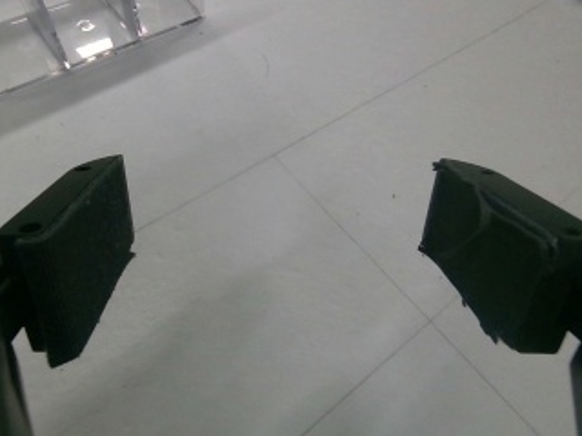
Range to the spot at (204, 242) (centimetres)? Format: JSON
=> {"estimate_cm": 15.3}
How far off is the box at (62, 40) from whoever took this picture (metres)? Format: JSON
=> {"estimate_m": 0.200}
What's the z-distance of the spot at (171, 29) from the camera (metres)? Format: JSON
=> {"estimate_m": 0.215}
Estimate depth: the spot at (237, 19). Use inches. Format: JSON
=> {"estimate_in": 8.9}
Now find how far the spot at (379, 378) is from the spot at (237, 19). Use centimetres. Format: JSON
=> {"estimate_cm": 20.1}
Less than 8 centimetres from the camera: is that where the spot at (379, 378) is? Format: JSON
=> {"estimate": false}
